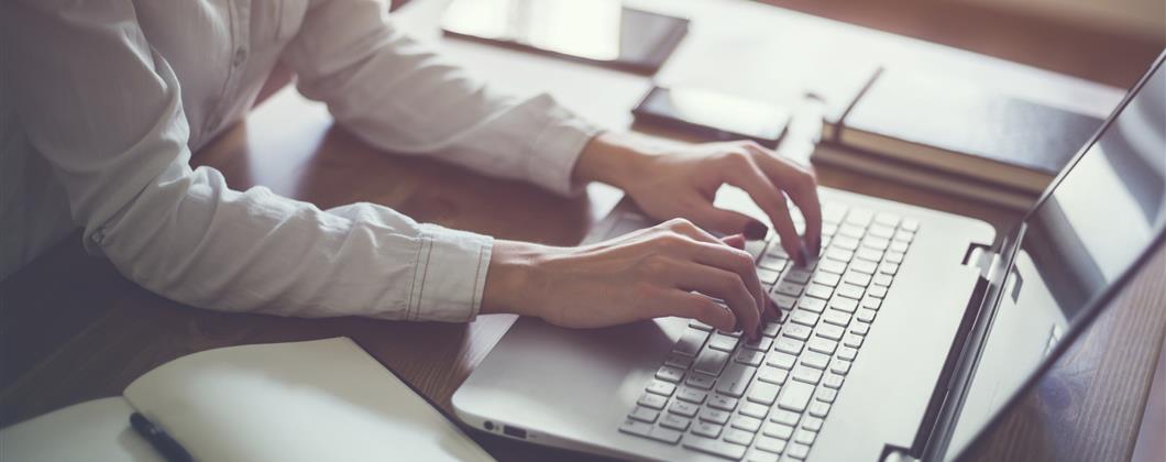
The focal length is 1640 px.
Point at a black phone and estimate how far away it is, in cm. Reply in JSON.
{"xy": [713, 114], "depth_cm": 134.0}
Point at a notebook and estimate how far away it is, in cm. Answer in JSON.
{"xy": [965, 130], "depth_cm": 128.8}
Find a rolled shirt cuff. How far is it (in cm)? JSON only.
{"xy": [559, 149], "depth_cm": 123.0}
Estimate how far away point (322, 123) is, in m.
1.32
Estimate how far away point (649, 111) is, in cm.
134.1
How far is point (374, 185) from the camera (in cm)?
123.4
